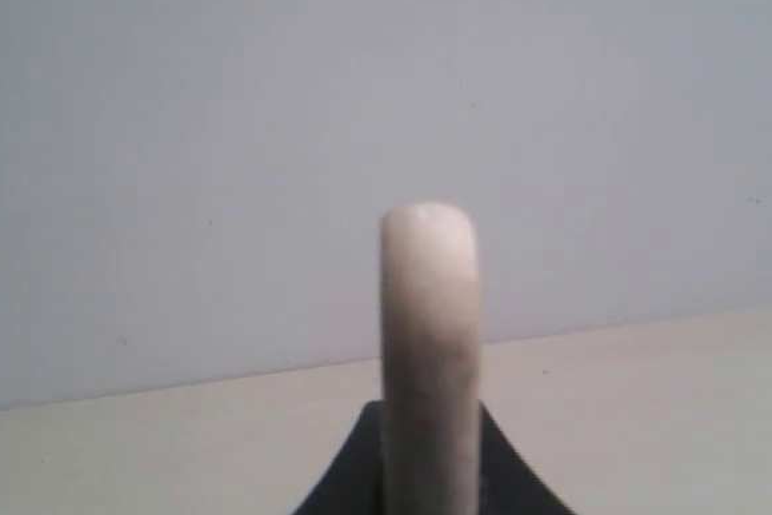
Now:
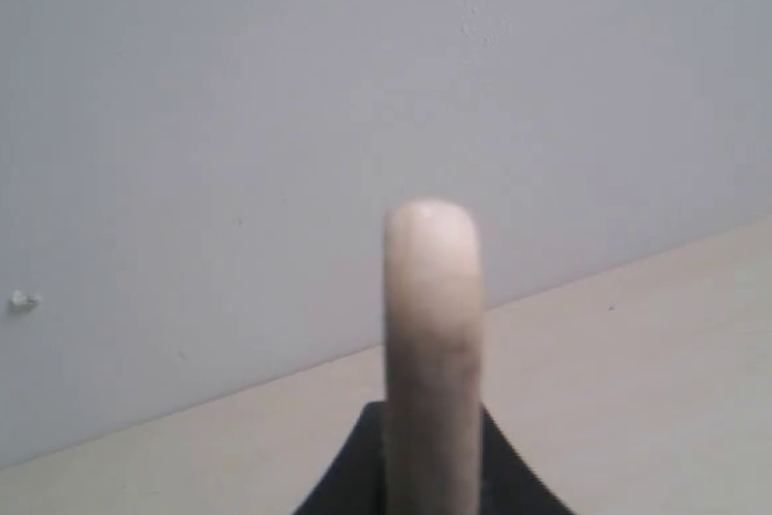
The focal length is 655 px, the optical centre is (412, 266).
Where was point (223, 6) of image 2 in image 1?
[242, 13]
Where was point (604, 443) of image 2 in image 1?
hidden
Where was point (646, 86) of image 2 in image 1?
[616, 168]
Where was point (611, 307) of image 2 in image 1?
[549, 364]
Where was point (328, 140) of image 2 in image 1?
[316, 158]
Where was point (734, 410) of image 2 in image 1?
[642, 479]
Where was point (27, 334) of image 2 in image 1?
out of view
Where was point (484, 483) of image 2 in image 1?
on the gripper
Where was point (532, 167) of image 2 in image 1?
[501, 220]
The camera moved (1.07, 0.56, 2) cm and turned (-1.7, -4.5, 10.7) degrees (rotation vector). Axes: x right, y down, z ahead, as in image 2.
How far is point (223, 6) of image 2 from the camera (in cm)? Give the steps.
Match in image 1: (242, 13)
Lens distortion: small
Corrected for the turn = (242, 13) rotated by (1.7, 4.5, -10.7) degrees = (249, 27)
Disparity in x = 249 - 223 = 26 px
Pixels from centre = 249 - 412 = -163 px
Depth = (focal length · move right - pixels from centre · move ahead) / disparity = (655 · 1.07 - (-163) · 2) / 26 = (700.85 - (-326)) / 26 = 1026.85 / 26 = 39.5 cm
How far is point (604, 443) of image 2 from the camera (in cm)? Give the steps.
Match in image 1: hidden, so can't triangulate
Estimated depth ≈ 31.7 cm
